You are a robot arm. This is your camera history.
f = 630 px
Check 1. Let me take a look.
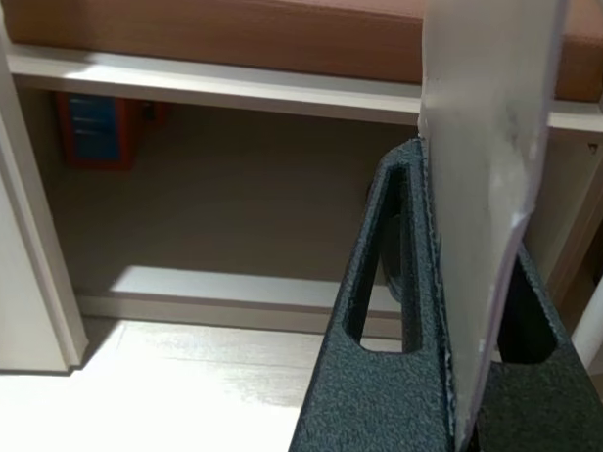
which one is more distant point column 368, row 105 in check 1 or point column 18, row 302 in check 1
Point column 18, row 302 in check 1
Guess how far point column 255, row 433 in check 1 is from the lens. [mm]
876 mm
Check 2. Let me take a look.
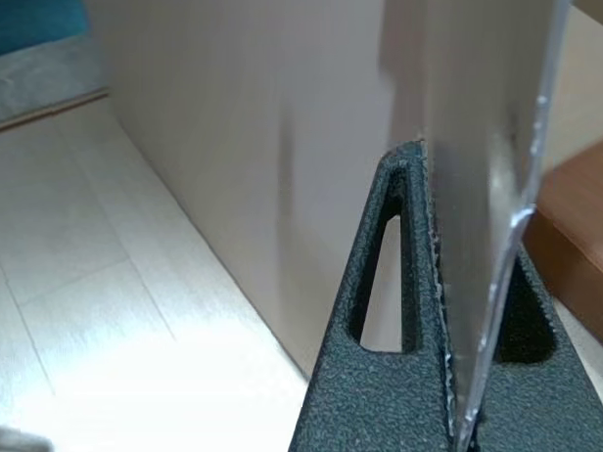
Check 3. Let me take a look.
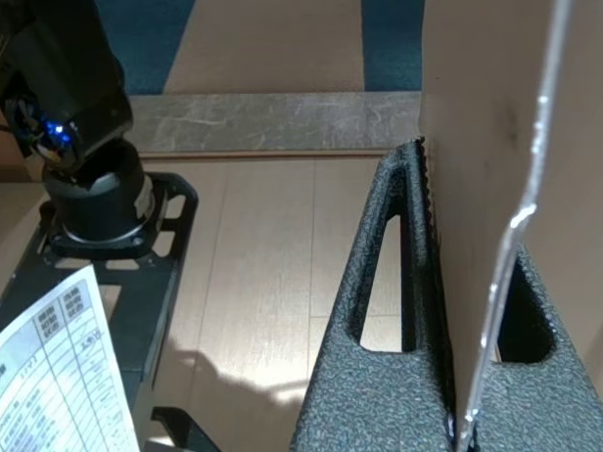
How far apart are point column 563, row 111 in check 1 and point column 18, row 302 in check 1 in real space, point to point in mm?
703 mm
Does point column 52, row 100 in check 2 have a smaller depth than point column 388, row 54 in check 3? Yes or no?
Yes
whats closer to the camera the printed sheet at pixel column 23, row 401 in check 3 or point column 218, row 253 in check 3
The printed sheet at pixel column 23, row 401 in check 3
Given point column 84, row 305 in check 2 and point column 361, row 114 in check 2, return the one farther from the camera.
Point column 84, row 305 in check 2
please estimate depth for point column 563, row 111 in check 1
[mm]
700 mm
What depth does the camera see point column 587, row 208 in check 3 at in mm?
641 mm
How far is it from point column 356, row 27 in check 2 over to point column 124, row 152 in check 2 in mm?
976 mm
